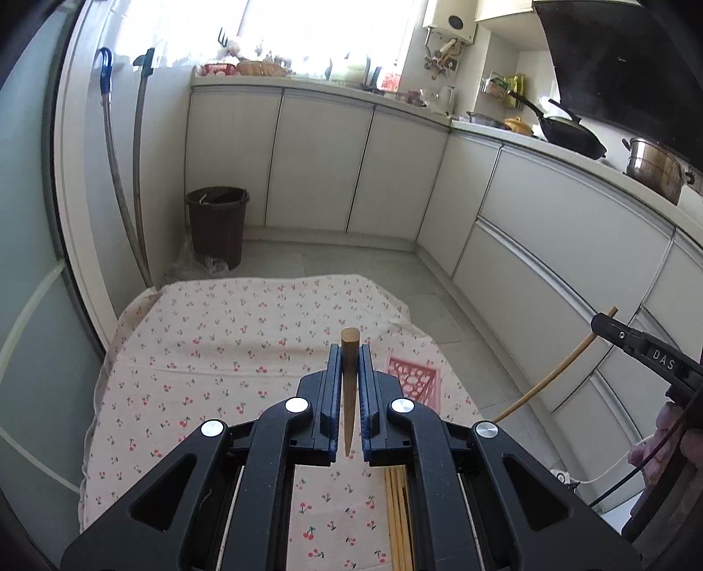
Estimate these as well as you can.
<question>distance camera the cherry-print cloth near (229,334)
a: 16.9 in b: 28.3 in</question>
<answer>a</answer>
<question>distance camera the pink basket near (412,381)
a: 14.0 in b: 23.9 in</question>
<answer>a</answer>
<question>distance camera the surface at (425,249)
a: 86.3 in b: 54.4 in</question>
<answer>b</answer>
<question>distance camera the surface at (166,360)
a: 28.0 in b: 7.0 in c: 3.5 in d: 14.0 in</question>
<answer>d</answer>
